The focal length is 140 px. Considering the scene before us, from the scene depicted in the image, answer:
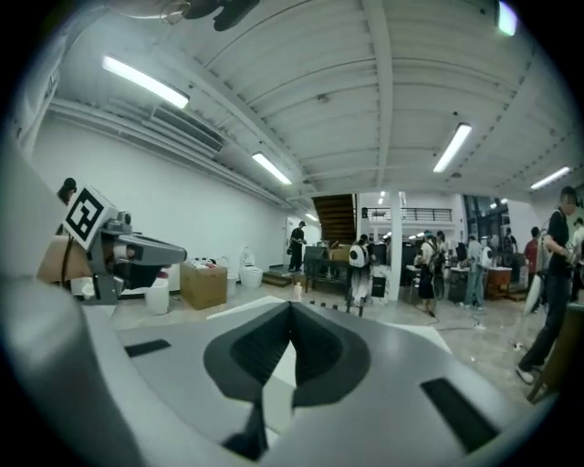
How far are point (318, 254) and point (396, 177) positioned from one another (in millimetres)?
2956

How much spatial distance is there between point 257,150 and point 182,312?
3121 mm

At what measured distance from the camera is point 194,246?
2.503 m

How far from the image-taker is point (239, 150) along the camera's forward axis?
7.958ft

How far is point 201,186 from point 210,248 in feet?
4.565

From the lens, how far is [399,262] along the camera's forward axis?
2.686 meters

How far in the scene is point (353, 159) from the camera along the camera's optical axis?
8.204ft

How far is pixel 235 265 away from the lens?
11.292ft

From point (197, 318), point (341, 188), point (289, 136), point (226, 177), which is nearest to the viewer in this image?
point (197, 318)

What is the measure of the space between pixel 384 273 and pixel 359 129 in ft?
8.819

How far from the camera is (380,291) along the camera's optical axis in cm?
248.1

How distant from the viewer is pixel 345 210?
4.331m

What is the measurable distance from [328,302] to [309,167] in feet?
10.110

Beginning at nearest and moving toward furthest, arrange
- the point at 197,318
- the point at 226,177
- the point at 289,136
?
the point at 197,318, the point at 289,136, the point at 226,177

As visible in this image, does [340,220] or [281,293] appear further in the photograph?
[340,220]

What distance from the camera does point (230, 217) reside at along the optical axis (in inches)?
129.62

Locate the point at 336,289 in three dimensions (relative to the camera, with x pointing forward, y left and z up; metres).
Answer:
(3.582, -1.165, -1.529)

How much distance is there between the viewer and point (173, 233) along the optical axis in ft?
6.969

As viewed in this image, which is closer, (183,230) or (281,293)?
(183,230)

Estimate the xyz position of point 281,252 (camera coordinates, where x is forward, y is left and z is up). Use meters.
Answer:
(5.334, 0.498, -0.693)

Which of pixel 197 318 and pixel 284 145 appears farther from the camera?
pixel 284 145

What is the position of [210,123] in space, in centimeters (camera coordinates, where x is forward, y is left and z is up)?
(165.0, 134.8, 178.7)

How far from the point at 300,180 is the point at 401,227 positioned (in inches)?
109.09
